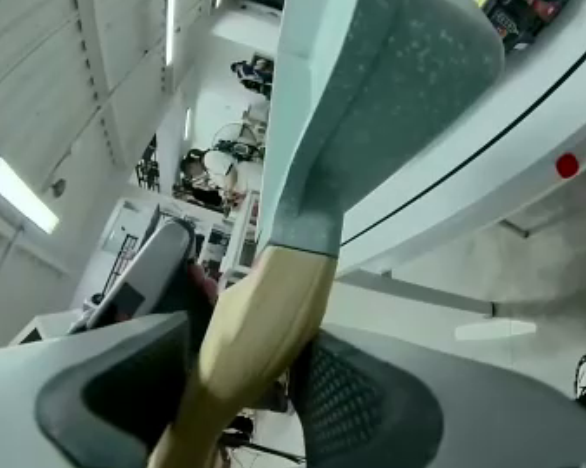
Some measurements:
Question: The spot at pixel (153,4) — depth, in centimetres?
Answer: 256.8

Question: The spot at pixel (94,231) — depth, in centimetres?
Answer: 324.9

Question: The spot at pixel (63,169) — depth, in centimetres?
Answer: 223.0

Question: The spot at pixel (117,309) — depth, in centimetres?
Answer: 15.7

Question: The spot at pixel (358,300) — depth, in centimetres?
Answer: 170.9

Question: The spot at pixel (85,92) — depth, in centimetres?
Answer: 212.8

